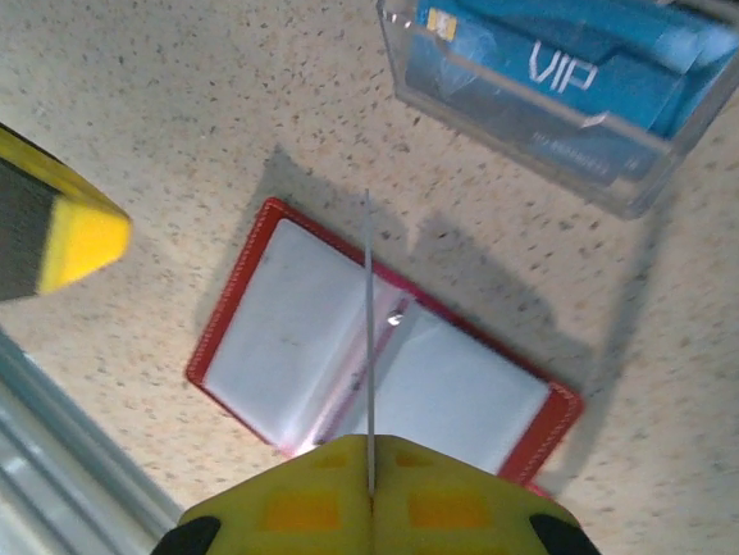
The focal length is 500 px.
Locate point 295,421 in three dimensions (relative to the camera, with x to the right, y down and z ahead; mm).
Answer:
(-34, 65, 226)

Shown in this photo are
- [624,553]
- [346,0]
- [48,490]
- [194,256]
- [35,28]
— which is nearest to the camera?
[624,553]

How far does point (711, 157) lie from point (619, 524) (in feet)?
0.45

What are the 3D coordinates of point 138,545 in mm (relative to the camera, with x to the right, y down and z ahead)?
(-134, 155, 287)

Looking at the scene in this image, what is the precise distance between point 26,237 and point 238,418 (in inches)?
5.04

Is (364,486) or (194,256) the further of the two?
(194,256)

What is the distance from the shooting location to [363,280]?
0.683 feet

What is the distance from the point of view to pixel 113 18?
0.865ft

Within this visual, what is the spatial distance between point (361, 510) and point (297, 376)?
163 mm

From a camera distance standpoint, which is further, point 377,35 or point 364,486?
point 377,35

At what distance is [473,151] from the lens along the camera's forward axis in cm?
19.6

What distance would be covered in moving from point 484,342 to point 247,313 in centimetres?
10.9

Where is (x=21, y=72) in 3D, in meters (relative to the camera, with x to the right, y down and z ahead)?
(-0.209, -0.123, 0.295)

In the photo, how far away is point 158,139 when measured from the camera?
0.26 m

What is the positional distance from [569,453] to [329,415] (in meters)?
0.10

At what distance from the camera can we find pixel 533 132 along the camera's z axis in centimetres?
17.5

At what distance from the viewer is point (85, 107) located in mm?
277

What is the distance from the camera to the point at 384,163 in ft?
0.69

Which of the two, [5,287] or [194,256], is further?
[194,256]

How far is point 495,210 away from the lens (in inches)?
7.67

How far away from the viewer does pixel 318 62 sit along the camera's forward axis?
219mm

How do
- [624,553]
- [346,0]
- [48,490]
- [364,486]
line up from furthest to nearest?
[48,490], [346,0], [624,553], [364,486]

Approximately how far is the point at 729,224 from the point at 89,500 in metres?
0.35
